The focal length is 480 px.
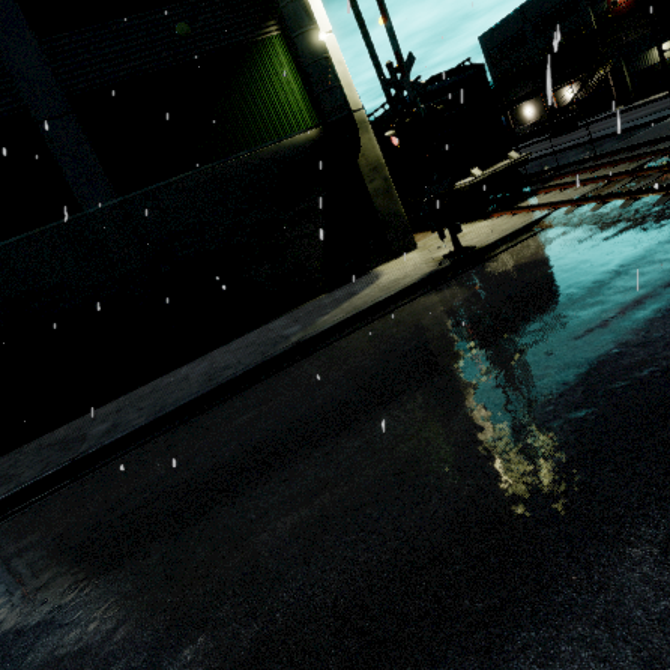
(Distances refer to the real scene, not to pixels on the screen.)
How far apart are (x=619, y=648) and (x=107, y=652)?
167 inches

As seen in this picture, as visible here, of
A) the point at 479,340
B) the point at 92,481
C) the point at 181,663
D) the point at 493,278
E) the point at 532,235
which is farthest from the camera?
the point at 532,235

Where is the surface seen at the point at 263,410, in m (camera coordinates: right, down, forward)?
(-1.26, 1.32, 8.75)

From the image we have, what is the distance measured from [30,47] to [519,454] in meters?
14.9

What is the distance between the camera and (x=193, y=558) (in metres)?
5.45

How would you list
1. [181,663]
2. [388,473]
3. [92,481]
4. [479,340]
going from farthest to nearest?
1. [92,481]
2. [479,340]
3. [388,473]
4. [181,663]

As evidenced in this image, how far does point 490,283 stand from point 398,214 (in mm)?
6723

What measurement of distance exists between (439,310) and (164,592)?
22.5ft

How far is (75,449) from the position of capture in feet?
34.8

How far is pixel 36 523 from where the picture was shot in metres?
8.38

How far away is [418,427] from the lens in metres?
5.92

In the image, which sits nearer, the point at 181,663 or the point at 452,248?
the point at 181,663

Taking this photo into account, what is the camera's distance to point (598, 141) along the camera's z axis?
28103 millimetres

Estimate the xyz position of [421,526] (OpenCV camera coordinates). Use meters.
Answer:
(0.77, 1.67, 4.34)

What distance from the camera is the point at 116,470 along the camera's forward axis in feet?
29.9

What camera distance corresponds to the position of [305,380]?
30.5 feet

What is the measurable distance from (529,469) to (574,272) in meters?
5.42

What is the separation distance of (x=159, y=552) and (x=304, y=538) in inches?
80.1

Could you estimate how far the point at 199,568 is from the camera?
522cm

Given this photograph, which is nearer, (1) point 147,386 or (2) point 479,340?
(2) point 479,340

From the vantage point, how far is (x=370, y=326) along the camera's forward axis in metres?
10.9

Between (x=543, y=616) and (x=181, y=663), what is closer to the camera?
(x=543, y=616)

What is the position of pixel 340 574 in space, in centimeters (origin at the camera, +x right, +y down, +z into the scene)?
(5, 202, 425)
